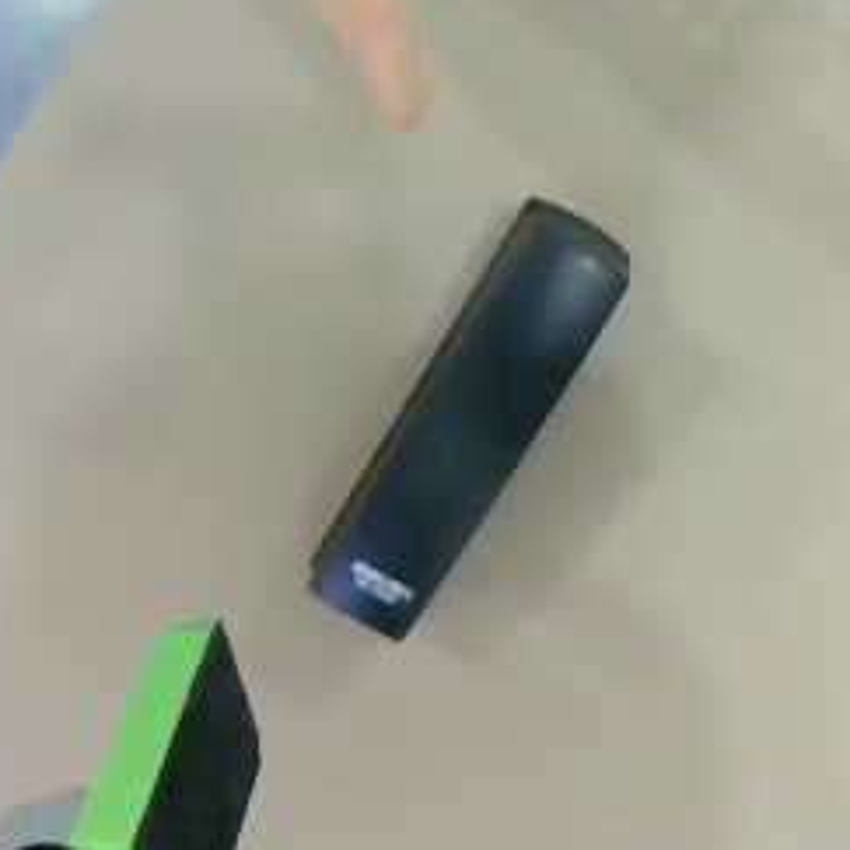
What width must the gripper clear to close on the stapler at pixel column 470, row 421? 0.030m, roughly.
